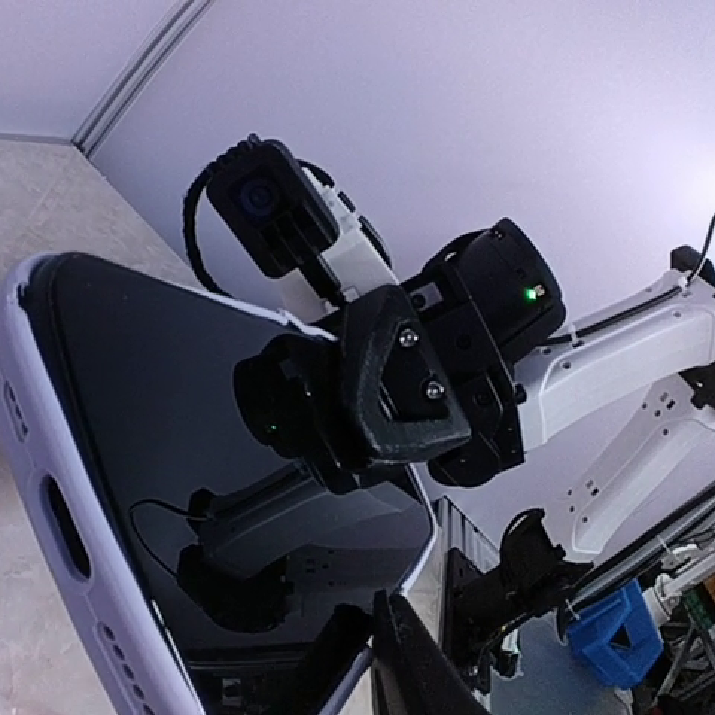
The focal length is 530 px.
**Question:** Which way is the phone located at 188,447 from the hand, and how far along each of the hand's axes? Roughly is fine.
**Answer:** left 16 mm, then up 45 mm, then back 4 mm

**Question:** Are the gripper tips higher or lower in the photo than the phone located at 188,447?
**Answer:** lower

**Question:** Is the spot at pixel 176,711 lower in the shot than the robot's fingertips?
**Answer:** yes

